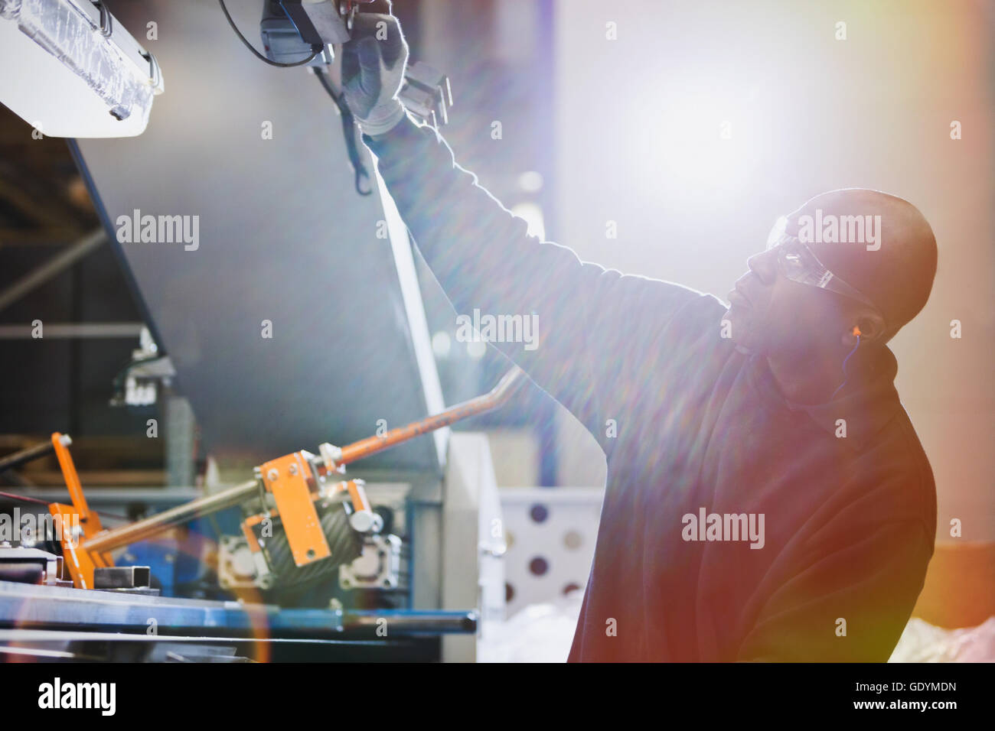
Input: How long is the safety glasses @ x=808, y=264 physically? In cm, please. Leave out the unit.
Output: 20
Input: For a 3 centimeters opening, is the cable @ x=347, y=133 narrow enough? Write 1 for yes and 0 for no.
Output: 1
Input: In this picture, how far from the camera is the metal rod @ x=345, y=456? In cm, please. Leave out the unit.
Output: 165
